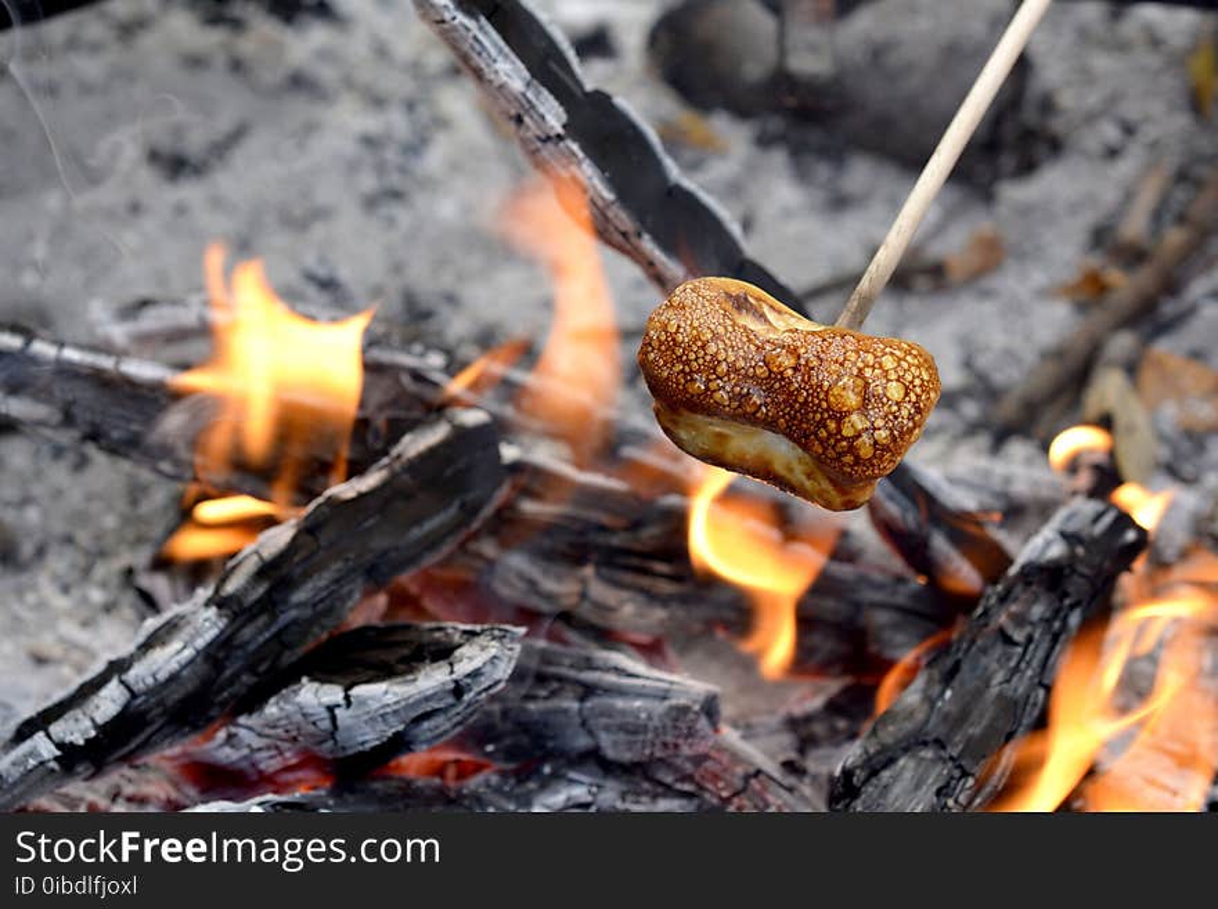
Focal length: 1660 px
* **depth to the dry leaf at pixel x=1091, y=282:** 20 in
